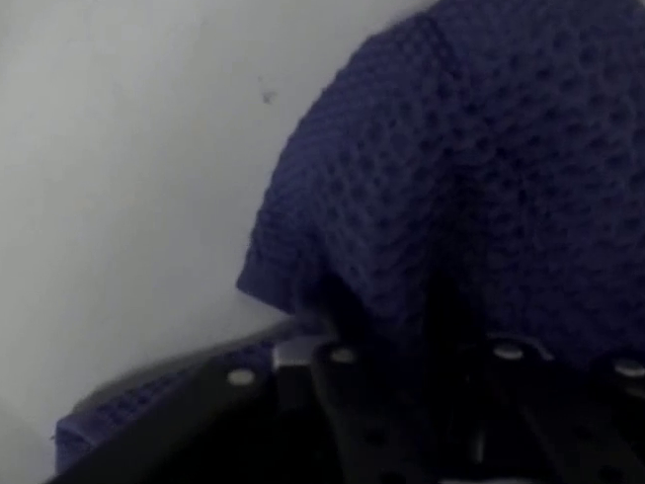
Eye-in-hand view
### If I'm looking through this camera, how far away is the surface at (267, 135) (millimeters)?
It's about 174 mm away.

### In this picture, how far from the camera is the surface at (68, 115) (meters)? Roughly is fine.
Depth: 0.17 m.

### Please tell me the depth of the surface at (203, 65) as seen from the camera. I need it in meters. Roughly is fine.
Estimated at 0.17 m.

